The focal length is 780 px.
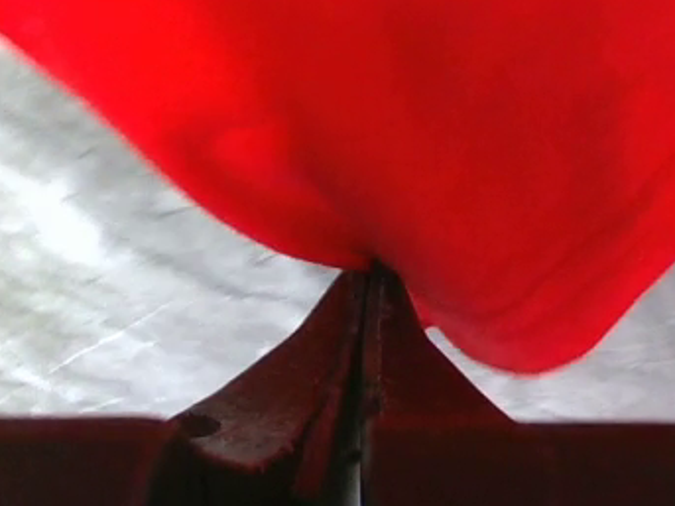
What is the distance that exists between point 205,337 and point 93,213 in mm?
43

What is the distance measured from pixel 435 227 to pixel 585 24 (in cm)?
4.3

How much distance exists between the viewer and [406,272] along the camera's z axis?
14.1 cm

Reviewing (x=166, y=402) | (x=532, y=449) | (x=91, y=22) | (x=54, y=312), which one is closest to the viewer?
(x=532, y=449)

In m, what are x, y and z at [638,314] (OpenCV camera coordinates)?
(0.067, 0.014, 0.168)

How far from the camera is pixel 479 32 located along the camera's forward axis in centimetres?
10.5

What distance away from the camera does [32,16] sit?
100 mm

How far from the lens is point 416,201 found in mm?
127

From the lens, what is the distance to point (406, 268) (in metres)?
0.140

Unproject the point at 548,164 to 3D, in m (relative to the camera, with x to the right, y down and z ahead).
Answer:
(0.035, -0.015, 0.125)

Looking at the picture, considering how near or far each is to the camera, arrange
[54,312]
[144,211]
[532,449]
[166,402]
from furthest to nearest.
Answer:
[166,402]
[54,312]
[144,211]
[532,449]

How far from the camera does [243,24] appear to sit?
10.1 centimetres

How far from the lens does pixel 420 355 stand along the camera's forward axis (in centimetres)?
9.9

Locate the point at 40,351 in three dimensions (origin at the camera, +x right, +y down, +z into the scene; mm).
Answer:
(-61, 20, 167)

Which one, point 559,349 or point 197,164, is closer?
point 197,164

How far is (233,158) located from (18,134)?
32 millimetres

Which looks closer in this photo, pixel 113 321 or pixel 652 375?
pixel 113 321

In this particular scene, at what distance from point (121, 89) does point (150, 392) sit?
9.3cm

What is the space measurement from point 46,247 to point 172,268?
0.022 meters

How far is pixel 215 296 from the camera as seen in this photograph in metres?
0.154

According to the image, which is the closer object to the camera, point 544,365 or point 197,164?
point 197,164

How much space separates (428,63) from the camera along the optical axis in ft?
0.357

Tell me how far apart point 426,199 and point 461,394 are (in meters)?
0.047
